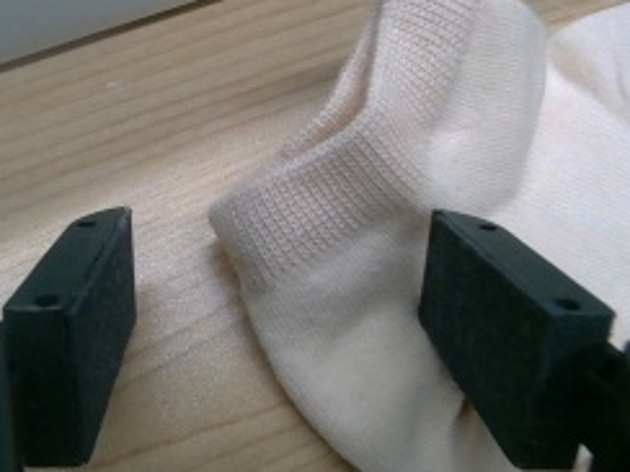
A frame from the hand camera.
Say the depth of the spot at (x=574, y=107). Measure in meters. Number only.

0.150

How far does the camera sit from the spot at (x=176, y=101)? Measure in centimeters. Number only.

13.1

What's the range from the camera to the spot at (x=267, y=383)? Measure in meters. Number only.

0.105

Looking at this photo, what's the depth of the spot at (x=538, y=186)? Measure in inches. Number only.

5.3

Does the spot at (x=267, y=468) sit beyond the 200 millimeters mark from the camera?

No.

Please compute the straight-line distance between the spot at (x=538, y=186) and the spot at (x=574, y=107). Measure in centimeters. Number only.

2.9

